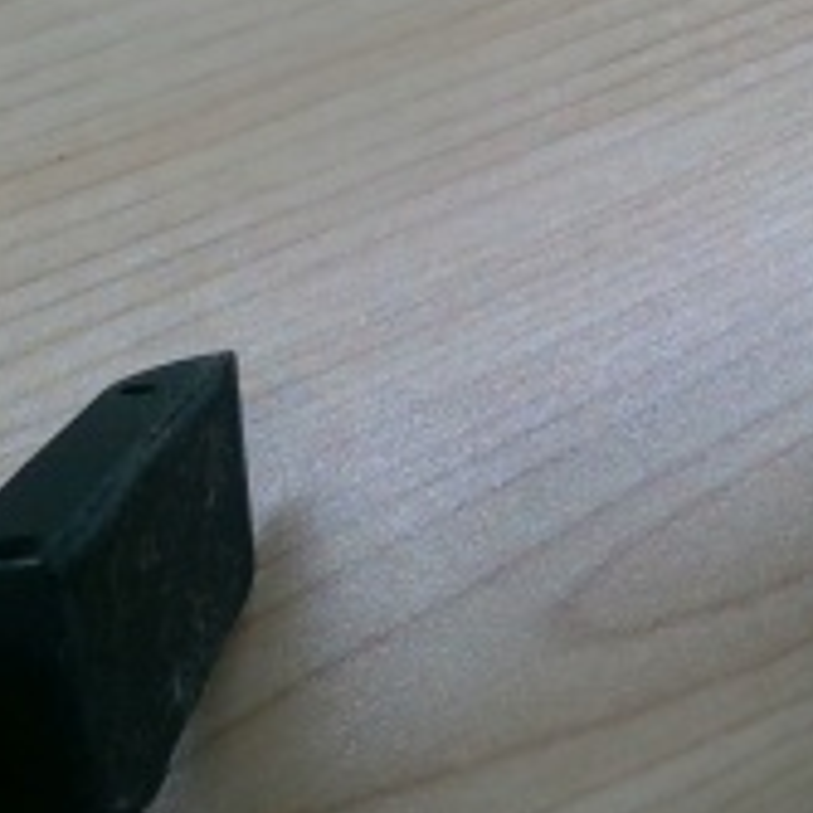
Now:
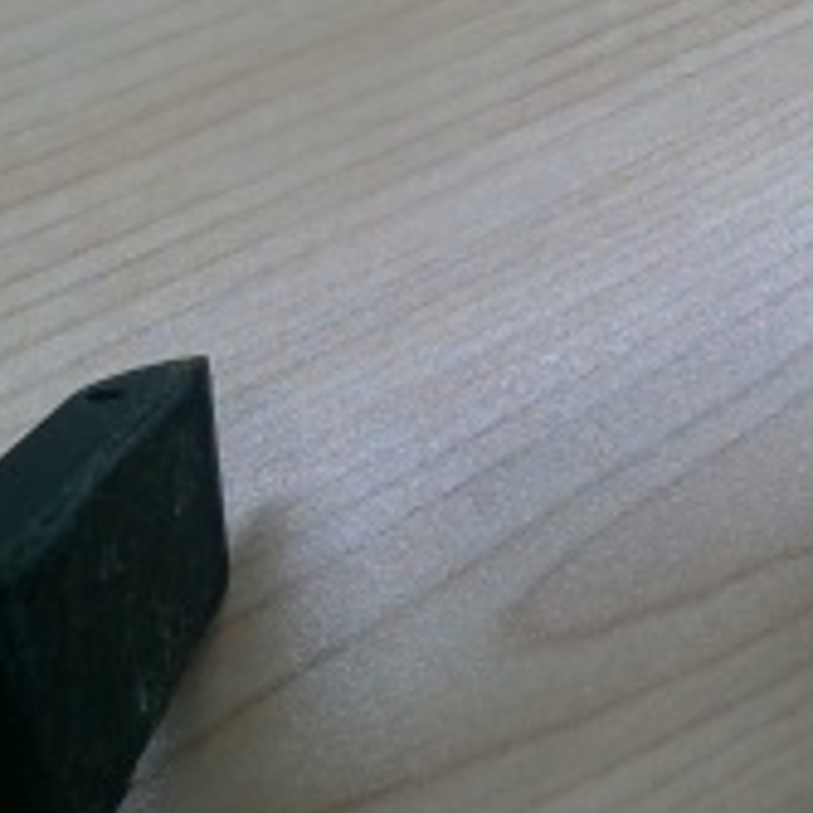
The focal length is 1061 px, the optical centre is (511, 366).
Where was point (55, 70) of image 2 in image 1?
[126, 59]
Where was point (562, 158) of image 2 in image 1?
[620, 163]
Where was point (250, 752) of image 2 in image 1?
[297, 732]
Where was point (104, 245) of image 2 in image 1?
[169, 231]
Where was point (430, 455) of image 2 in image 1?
[482, 449]
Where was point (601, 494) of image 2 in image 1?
[649, 495]
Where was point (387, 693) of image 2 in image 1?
[432, 681]
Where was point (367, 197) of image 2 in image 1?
[427, 194]
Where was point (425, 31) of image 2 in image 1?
[489, 34]
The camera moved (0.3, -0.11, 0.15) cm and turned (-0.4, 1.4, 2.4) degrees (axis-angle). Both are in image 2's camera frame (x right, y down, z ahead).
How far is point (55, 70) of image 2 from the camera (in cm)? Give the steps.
Match in image 1: (126, 59)
Lens distortion: small
Without the rotation = (126, 59) rotated by (0.4, -1.4, -2.4) degrees = (83, 65)
Shift in x = 83 - 55 = 28 px
Pixels from centre = 83 - 511 = -428 px
Depth = (focal length * move right - pixels from centre * move ahead) / shift = (1061 * 0.3 - (-428) * 0.15) / 28 = (318.3 - (-64.2)) / 28 = 382.5 / 28 = 13.7 cm
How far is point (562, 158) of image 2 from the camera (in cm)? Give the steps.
Match in image 1: (620, 163)
Lens distortion: small
Without the rotation = (620, 163) rotated by (0.4, -1.4, -2.4) degrees = (585, 152)
Shift in x = 585 - 562 = 23 px
Pixels from centre = 585 - 511 = 74 px
Depth = (focal length * move right - pixels from centre * move ahead) / shift = (1061 * 0.3 - 74 * 0.15) / 23 = (318.3 - 11.1) / 23 = 307.2 / 23 = 13.4 cm
